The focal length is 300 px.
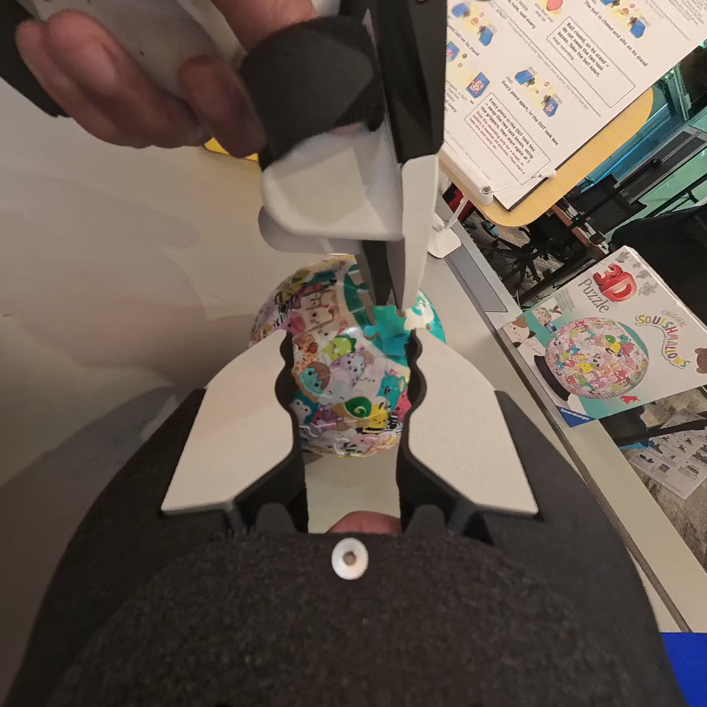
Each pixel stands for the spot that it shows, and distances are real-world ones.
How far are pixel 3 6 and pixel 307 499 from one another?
24.6 cm

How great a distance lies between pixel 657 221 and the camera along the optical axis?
118.5cm

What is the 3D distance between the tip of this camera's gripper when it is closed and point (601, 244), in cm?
256.4

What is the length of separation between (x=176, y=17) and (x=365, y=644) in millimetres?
156

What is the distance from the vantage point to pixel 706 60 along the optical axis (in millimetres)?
4045

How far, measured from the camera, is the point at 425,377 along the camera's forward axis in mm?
96

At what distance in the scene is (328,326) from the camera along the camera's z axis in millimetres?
144

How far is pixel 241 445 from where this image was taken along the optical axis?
0.240 feet

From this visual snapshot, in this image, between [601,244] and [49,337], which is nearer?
[49,337]

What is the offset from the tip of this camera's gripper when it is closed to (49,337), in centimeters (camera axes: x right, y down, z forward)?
(-18.5, 0.0, 3.7)

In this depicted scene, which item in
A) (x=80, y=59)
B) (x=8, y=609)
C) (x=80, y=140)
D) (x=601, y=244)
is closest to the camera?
(x=80, y=59)

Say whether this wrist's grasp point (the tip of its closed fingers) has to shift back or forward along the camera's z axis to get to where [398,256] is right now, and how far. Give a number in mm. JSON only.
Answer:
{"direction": "back", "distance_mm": 26}

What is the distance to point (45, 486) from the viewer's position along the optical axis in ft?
0.487

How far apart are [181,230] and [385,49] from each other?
256 millimetres

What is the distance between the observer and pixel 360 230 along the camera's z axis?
0.105 meters

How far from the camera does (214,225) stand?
29.9cm

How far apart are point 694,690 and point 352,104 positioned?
0.496 m

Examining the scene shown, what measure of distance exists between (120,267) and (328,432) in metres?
0.209

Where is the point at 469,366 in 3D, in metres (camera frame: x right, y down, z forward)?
(0.040, 0.005, 0.102)

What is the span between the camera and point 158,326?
0.219 metres

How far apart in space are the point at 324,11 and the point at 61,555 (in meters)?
0.245

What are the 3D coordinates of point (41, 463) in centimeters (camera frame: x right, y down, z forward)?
(-15.9, 5.6, 15.2)

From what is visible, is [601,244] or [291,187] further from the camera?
[601,244]

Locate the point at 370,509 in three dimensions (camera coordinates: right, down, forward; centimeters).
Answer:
(1.3, 12.0, 22.9)

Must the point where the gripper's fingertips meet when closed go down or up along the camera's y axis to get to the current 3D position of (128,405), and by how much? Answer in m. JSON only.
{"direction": "down", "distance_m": 0.042}

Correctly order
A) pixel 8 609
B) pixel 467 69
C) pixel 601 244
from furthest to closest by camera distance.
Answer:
pixel 601 244 > pixel 467 69 > pixel 8 609

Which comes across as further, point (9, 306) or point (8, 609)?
point (9, 306)
